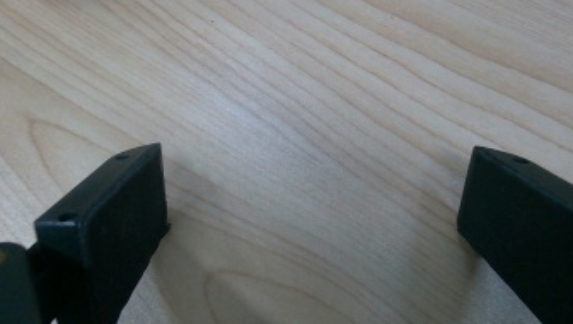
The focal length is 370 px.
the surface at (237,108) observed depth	0.117 m.
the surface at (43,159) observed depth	0.108 m.
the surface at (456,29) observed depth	0.134 m.
